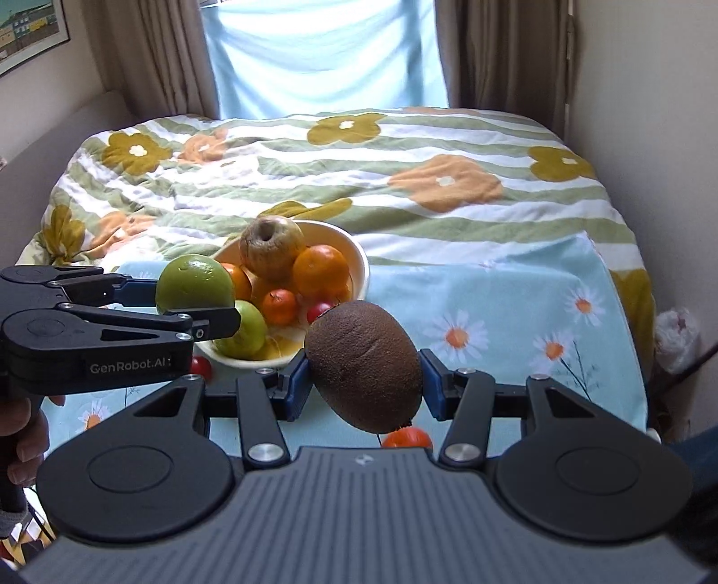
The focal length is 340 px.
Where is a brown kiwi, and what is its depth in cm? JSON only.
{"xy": [365, 365], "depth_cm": 11.9}
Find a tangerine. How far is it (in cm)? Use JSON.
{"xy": [320, 270], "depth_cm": 32.1}
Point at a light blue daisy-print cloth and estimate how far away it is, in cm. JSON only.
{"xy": [544, 309], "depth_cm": 31.3}
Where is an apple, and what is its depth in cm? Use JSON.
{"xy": [247, 339], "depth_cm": 28.4}
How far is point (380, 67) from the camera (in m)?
1.32
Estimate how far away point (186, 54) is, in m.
1.16
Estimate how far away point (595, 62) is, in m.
0.77
